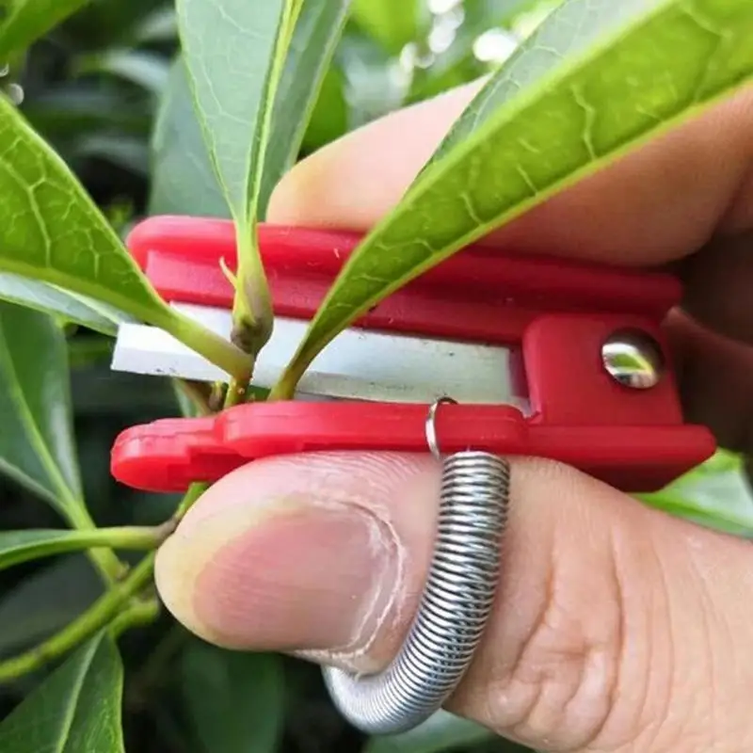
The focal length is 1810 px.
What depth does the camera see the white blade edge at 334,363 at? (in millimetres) 182
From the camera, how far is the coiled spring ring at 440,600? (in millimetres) 165
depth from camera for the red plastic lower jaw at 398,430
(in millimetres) 168
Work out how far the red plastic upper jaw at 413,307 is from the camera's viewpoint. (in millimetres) 184
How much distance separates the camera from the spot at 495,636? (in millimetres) 174
